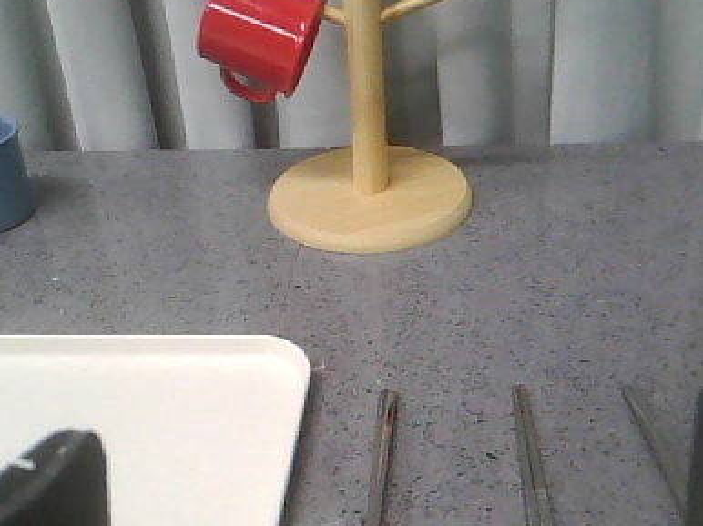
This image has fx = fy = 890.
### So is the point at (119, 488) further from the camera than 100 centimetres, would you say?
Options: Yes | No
No

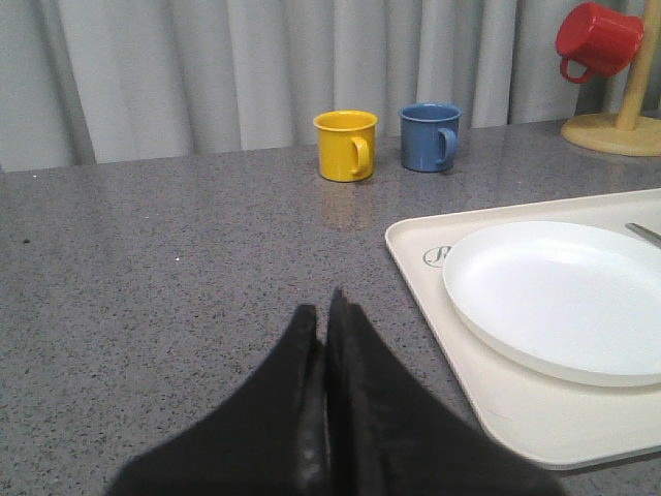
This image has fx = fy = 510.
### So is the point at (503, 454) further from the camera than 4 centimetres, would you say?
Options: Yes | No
Yes

